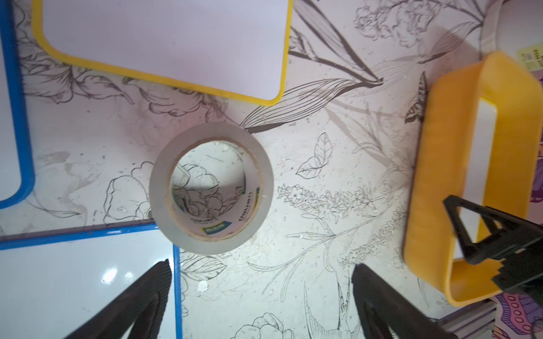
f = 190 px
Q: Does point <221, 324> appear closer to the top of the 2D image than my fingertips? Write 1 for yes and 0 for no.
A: 0.
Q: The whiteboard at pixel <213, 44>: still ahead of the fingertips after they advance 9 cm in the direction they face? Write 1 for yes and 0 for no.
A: 1
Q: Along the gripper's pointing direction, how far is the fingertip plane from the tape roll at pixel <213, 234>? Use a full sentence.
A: Only counting the approach direction, the tape roll at pixel <213, 234> is forward of the fingertip plane by 2.4 in.
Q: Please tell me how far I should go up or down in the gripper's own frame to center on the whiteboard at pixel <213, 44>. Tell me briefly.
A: You'd move 4.1 in up.
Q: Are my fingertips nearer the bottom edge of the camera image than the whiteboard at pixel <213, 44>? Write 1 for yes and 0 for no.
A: 1.
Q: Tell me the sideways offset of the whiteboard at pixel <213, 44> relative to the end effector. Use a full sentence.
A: The side offset from the fingertips to the whiteboard at pixel <213, 44> works out to 1.9 in left.
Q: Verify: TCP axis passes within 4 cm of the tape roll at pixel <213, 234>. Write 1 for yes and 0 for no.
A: 0
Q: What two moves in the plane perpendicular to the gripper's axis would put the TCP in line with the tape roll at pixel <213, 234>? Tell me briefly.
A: Shift 1.7 in left and 1.5 in down.
